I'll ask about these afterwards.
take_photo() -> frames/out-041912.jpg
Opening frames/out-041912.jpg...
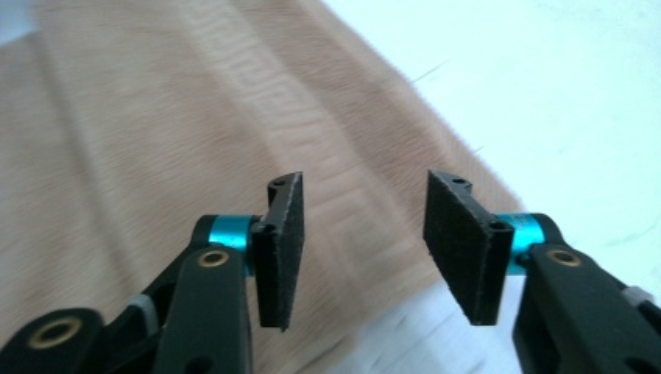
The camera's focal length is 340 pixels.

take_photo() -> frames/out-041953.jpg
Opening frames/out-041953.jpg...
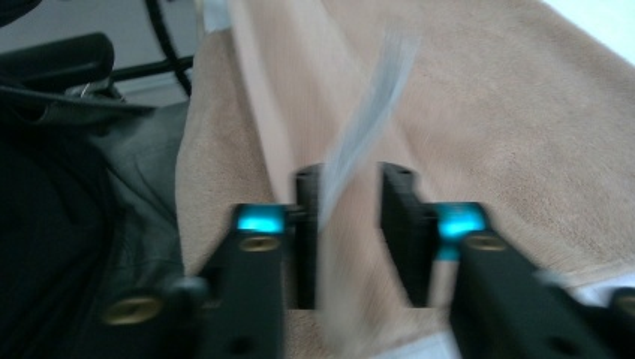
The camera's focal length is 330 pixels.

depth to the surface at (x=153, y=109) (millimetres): 390
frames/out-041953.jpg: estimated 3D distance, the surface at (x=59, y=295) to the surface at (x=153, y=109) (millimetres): 241
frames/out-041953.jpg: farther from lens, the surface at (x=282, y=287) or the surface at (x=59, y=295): surface at (x=59, y=295)
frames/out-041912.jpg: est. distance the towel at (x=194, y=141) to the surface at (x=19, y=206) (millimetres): 106
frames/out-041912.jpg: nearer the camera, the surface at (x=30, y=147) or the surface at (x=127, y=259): surface at (x=127, y=259)
